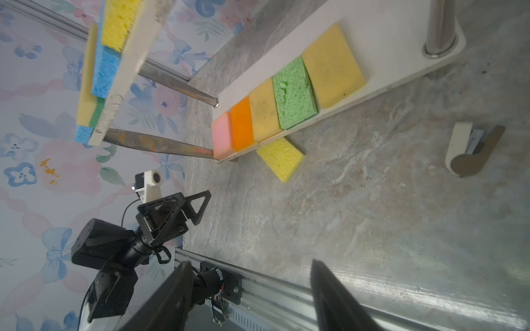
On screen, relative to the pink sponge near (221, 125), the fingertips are lower.
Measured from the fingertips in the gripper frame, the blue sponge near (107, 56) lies 0.15 m left, 0.10 m up and 0.15 m forward.
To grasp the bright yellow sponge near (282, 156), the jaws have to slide right.
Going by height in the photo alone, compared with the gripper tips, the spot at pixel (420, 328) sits lower.
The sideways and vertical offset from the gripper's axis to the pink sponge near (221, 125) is 0.09 m left and 0.04 m down.
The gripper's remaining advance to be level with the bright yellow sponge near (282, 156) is 0.34 m.
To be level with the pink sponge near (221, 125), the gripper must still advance 0.42 m.
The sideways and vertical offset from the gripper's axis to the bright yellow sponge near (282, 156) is 0.06 m right and 0.09 m down.
